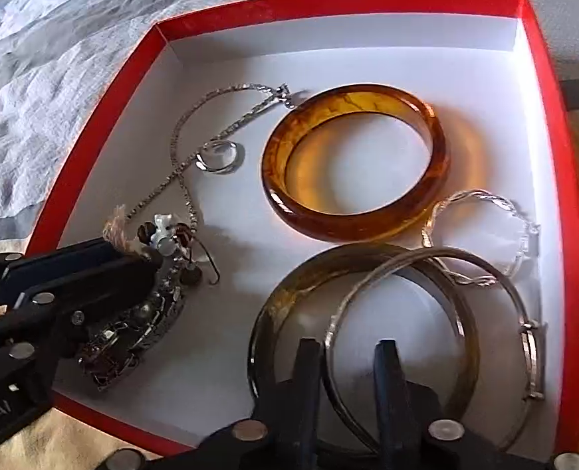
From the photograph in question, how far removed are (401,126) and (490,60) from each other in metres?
0.06

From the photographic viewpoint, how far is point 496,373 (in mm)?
109

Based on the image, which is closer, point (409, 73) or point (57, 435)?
point (57, 435)

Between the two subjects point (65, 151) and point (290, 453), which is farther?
point (65, 151)

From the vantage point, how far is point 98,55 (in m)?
0.29

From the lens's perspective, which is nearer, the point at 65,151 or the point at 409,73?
the point at 409,73

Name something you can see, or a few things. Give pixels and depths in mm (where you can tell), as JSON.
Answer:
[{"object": "silver chain", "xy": [183, 187]}, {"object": "silver ring", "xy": [218, 156]}, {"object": "thin silver bracelet", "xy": [482, 227]}, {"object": "amber bangle", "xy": [356, 156]}, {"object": "white floor", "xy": [337, 60], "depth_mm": 199}, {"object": "dark bangle", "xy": [270, 313]}]

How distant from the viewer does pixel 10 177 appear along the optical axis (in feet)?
0.79

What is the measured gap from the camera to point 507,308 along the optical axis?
0.12 meters

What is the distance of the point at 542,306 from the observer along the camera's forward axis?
0.11 metres

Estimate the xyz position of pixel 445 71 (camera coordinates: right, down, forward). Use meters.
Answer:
(0.073, -0.080, 0.176)

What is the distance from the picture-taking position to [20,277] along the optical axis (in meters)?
0.13

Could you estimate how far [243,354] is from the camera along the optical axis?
138 millimetres

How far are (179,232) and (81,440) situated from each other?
0.317 ft

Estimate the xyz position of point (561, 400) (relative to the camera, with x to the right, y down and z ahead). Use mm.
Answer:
(67, 42, 80)

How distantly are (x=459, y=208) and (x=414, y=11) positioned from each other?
10.4cm

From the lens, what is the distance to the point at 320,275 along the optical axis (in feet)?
0.46

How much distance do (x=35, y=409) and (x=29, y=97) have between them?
31.3 centimetres
